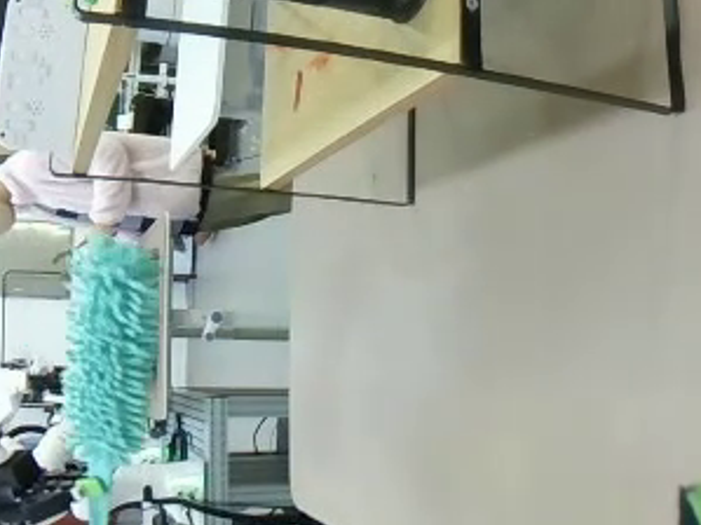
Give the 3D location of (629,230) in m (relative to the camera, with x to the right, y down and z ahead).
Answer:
(0.185, -0.021, 0.542)

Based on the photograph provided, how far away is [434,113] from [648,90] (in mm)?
315

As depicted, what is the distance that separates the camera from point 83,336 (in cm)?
87.4

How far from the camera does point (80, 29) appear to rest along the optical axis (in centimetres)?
64.6

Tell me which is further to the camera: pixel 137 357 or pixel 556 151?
pixel 137 357

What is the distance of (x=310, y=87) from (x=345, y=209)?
376 mm

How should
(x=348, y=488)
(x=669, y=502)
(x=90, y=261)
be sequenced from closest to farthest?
(x=669, y=502) < (x=90, y=261) < (x=348, y=488)

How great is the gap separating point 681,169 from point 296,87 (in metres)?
0.34

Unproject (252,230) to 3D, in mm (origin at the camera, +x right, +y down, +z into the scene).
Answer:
(-482, -154, 4108)

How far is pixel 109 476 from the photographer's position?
95.6 centimetres

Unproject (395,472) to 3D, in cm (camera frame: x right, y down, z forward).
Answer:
(4.5, 22.2, 87.7)

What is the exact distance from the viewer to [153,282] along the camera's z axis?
33.92 inches

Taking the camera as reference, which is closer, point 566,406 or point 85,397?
point 566,406

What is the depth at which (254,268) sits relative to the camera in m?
4.12

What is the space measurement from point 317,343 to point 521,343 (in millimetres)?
491

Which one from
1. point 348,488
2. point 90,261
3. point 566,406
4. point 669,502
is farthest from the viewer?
point 348,488

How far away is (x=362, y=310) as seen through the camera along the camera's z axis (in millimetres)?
980

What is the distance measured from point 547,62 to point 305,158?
20.6 centimetres

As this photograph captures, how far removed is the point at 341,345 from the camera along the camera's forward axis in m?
1.03

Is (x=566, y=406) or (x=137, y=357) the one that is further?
(x=137, y=357)

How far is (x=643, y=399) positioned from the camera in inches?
20.53

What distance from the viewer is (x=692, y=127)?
486mm

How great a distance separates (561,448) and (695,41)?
0.31 meters
